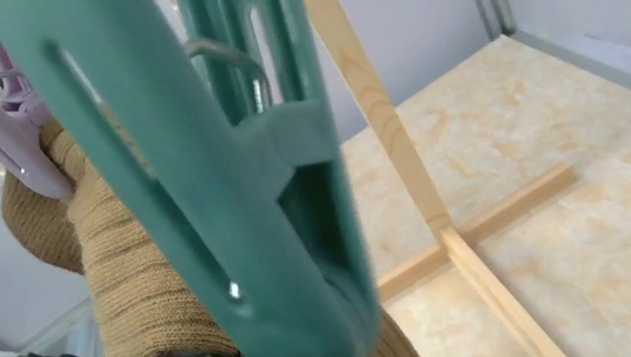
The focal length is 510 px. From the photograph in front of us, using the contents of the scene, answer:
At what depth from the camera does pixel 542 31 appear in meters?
0.758

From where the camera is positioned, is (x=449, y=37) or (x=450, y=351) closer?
(x=450, y=351)

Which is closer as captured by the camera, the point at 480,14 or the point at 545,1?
the point at 545,1

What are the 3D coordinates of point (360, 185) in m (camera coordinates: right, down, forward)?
(0.060, 0.011, 0.713)

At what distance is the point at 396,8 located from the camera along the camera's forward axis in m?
0.780

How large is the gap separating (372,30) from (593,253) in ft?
1.472

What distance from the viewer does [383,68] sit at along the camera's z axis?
2.686 feet

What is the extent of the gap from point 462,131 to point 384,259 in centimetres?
20.8

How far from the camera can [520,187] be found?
0.574m

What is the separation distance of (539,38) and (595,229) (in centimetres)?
35.3

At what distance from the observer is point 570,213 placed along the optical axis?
20.45 inches

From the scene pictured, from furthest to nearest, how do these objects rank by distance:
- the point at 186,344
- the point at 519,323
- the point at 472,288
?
the point at 472,288 → the point at 519,323 → the point at 186,344

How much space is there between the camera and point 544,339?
0.398m

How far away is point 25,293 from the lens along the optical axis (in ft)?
2.697

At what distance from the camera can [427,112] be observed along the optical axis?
75.5 centimetres

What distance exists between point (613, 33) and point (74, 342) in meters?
0.871

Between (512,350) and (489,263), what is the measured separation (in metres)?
0.099

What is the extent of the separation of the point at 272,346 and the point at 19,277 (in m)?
0.895

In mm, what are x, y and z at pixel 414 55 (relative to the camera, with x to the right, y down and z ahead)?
(149, -186, 824)

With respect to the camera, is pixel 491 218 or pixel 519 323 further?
pixel 491 218

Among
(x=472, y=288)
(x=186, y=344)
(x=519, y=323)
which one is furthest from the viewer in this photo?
(x=472, y=288)

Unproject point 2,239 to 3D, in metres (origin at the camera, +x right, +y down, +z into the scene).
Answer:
(-0.507, 0.097, 0.764)

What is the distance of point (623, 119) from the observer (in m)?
0.573
